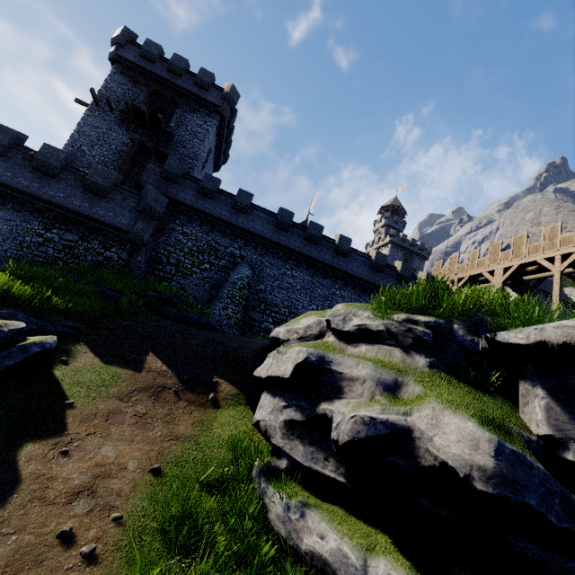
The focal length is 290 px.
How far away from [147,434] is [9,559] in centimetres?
381

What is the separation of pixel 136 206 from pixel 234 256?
8.05 m

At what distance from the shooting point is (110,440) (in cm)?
738

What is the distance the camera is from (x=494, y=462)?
177 inches

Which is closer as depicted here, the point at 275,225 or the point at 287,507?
the point at 287,507

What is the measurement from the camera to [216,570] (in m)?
5.43

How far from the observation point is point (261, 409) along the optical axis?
8.40 meters

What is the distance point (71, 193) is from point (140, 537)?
66.7ft

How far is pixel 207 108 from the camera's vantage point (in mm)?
27812

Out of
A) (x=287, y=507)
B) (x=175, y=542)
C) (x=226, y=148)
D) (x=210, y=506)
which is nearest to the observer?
(x=175, y=542)

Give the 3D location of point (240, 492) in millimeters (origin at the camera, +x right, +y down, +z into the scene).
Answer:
(-1158, 5040, 7059)

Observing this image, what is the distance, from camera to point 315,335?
8.71 metres

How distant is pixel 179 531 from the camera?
5910mm

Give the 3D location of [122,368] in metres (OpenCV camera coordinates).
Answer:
(-6.01, 2.96, 10.48)

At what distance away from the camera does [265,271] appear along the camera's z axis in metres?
25.0

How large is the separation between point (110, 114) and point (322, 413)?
30.4 m

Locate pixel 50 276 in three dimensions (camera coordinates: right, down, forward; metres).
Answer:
(-10.39, -0.49, 12.62)

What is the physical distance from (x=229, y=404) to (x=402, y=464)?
23.7 feet

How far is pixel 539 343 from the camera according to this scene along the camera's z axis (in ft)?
15.5

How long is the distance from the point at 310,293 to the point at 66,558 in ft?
73.1

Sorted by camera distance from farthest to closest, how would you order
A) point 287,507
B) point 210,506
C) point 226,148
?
point 226,148 → point 210,506 → point 287,507

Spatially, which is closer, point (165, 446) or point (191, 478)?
point (191, 478)
